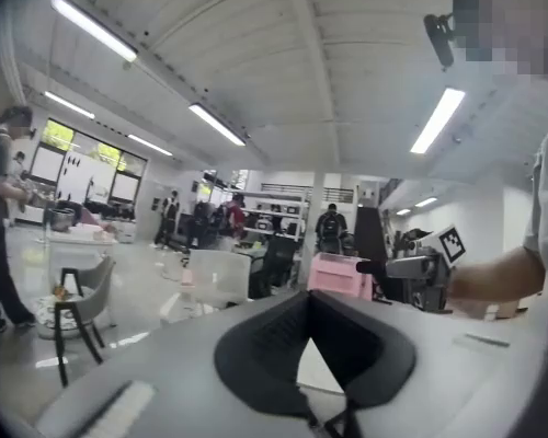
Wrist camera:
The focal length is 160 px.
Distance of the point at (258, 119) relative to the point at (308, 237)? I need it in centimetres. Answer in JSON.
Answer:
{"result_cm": 250}
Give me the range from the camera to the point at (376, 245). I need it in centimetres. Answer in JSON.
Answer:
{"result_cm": 607}
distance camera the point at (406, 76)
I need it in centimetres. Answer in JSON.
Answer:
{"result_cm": 102}
